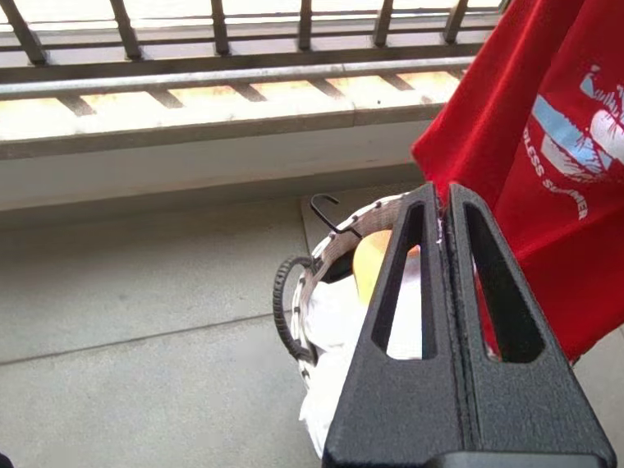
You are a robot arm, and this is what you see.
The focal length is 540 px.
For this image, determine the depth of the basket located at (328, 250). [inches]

Roughly 29.0 inches.

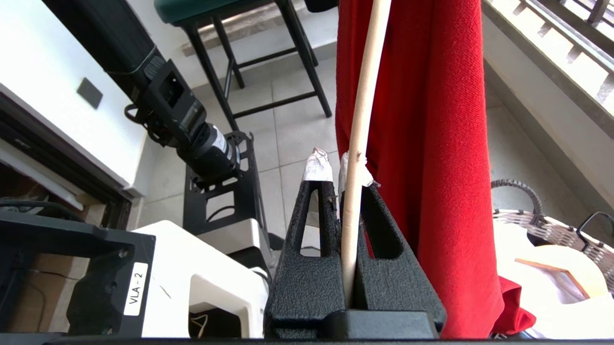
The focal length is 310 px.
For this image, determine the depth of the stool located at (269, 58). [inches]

Roughly 61.6 inches.

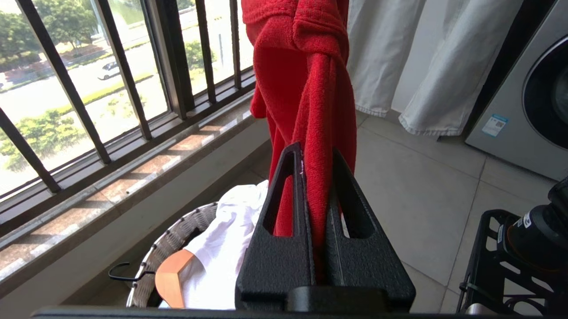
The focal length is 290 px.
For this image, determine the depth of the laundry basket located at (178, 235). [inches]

Roughly 25.4 inches.

